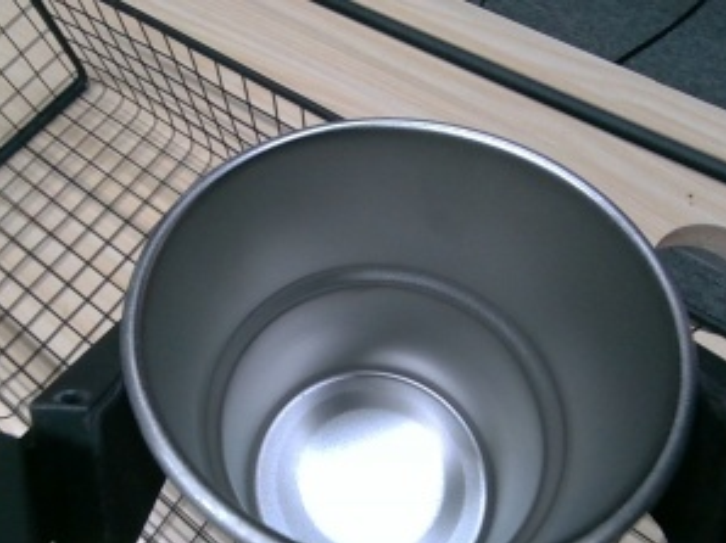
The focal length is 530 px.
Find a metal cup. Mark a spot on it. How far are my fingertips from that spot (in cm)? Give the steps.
Where the fingertips would meet: pixel (374, 333), depth ≈ 11.2 cm
Metal cup: pixel (403, 366), depth ≈ 12.3 cm
Ahead = object depth − fingertip depth = 12.3 − 11.2 = 1.1 cm
Right of the fingertips ≈ 0.8 cm
Down from the fingertips ≈ 0.9 cm
Total distance = √(ahead² + right² + down²) = √(1.1² + 0.8² + 0.9²) = 1.6 cm
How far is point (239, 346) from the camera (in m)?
0.101
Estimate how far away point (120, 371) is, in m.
0.072
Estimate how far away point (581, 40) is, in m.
1.128
